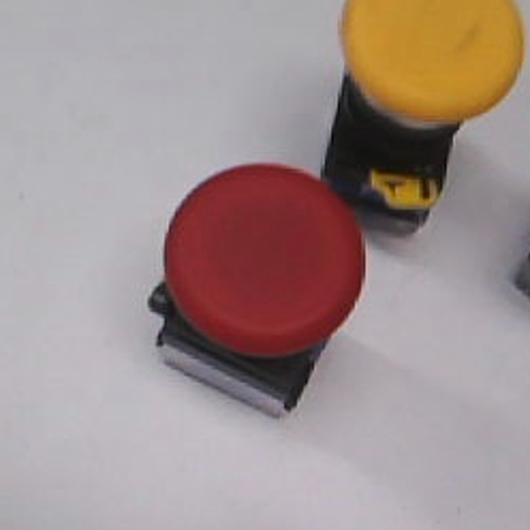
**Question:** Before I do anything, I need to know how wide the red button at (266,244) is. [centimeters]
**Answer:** ~3.7 centimeters

